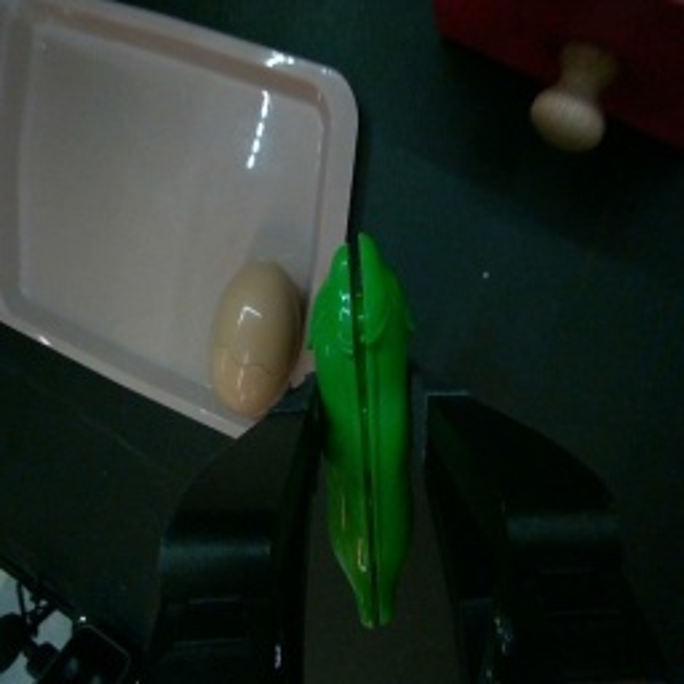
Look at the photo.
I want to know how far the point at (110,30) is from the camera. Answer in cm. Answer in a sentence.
The point at (110,30) sits 23.1 cm from the camera.
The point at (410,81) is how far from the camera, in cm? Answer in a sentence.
From the lens, the point at (410,81) is about 20.1 cm away.
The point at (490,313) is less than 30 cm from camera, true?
Yes.
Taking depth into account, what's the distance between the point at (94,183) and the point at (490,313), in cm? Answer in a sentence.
The vector from the point at (94,183) to the point at (490,313) has a length of 23.5 cm.
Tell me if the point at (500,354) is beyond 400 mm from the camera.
No.
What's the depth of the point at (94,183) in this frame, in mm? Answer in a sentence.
The point at (94,183) sits 251 mm from the camera.
